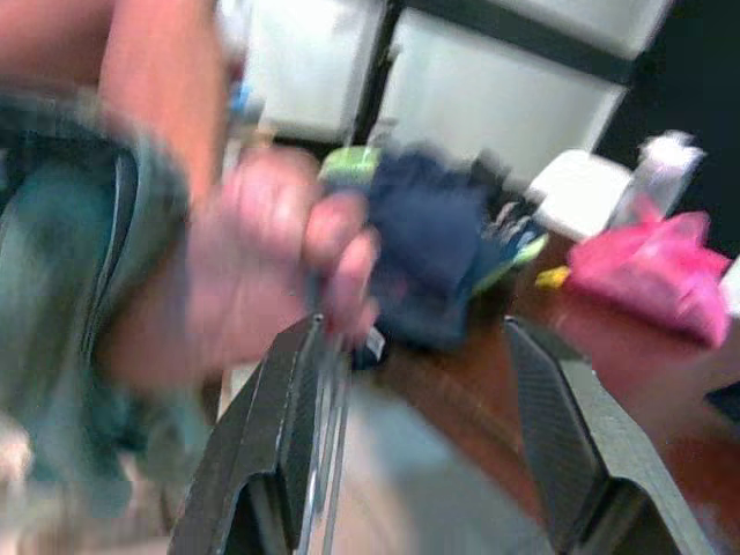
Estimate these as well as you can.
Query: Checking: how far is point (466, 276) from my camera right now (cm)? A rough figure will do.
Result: 45
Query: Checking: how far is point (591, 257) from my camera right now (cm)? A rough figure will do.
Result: 73
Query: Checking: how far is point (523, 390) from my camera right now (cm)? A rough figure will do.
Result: 10
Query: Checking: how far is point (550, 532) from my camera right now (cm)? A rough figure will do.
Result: 8
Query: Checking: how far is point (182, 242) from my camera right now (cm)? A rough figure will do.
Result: 21
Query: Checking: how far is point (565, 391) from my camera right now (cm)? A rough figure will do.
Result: 8
